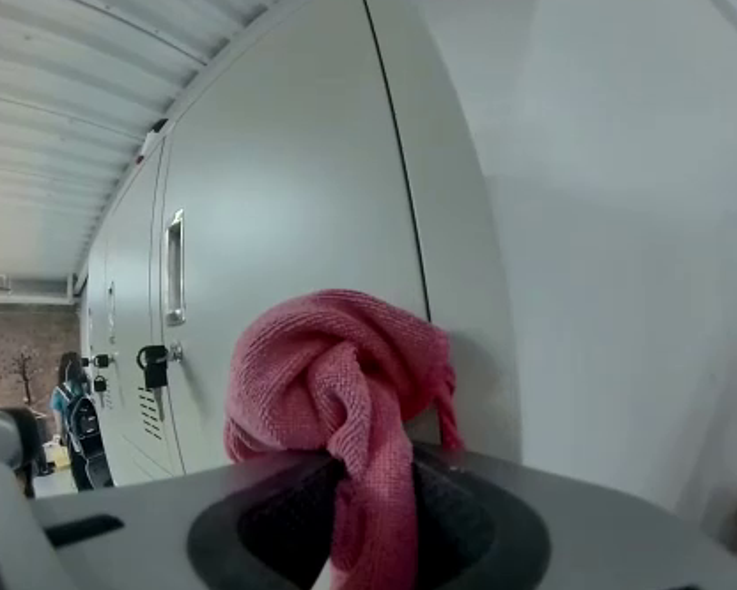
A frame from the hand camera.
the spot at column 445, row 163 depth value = 106 millimeters
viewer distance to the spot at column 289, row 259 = 146 millimeters
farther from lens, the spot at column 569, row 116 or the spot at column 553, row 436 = the spot at column 569, row 116
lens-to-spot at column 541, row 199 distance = 468 millimeters
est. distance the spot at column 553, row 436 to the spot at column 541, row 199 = 435 millimeters
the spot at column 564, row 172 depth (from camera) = 444 millimeters
